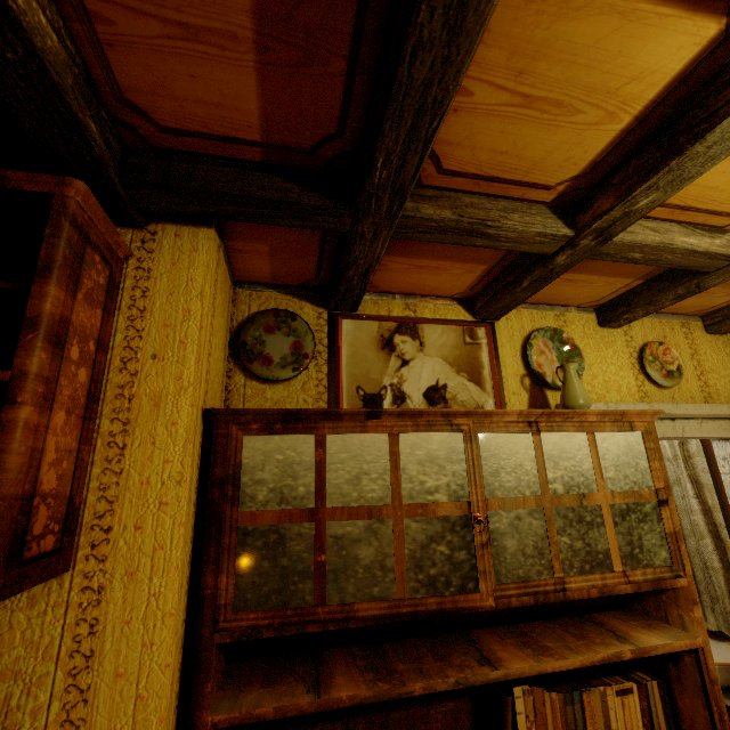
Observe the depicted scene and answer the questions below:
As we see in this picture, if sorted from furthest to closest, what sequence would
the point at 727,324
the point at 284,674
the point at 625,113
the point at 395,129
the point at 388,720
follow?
the point at 727,324, the point at 388,720, the point at 284,674, the point at 625,113, the point at 395,129

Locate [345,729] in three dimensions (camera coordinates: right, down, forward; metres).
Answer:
(-0.07, 1.34, 1.34)

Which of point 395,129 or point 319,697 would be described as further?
point 319,697

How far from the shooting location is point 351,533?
1.18 m

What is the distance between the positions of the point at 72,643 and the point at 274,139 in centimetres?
143

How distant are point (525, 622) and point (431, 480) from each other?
2.84 ft

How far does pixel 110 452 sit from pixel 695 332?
3.26m

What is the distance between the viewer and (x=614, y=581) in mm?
1345

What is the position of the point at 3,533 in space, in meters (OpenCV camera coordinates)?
(-0.71, 0.33, 0.71)

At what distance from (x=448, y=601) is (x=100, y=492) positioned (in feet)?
3.54

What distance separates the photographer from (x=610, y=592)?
1.33 meters

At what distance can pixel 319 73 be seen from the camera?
2.93 ft

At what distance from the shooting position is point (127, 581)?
958mm

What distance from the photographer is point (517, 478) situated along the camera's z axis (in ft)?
4.55

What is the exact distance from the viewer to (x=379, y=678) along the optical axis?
1163 mm

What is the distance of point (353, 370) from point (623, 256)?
4.18 ft

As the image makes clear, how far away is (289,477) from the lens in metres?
1.20

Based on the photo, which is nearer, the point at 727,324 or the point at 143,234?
the point at 143,234

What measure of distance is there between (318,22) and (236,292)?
1.24 m

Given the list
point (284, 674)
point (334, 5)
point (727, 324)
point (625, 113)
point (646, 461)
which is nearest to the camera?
point (334, 5)

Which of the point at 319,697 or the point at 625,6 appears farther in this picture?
the point at 319,697

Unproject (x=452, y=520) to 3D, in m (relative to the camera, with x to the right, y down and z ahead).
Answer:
(0.29, 0.53, 1.23)

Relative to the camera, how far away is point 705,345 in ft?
7.92
